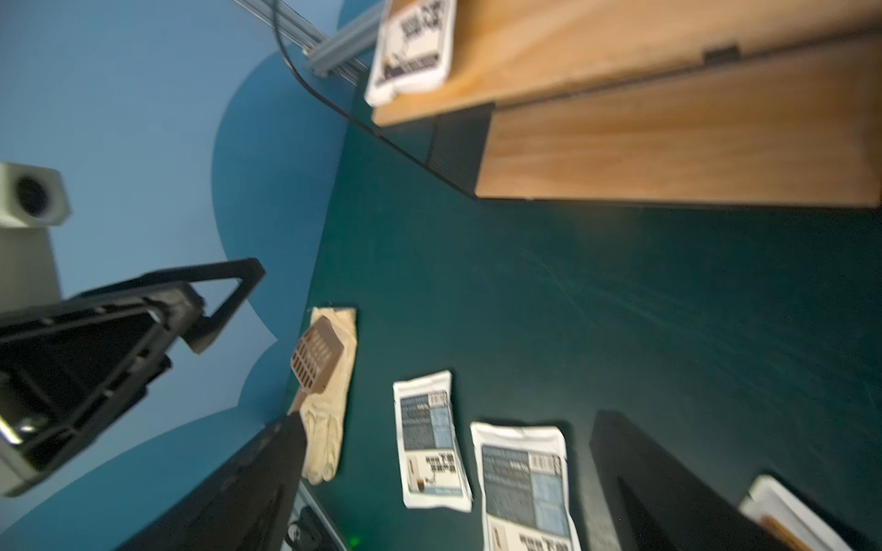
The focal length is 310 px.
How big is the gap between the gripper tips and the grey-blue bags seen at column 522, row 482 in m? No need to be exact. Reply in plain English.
The distance from the fingertips to the grey-blue bags seen at column 522, row 482 is 0.23 metres.
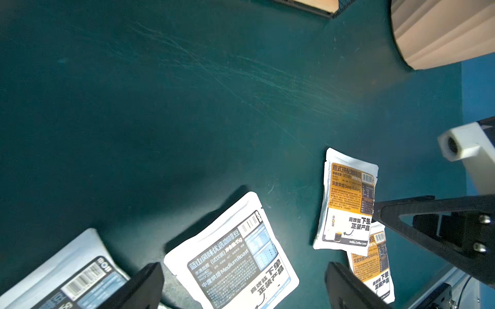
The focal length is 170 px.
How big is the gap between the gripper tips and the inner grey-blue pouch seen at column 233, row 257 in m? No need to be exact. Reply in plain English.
The distance from the fingertips to the inner grey-blue pouch seen at column 233, row 257 is 0.08 metres.
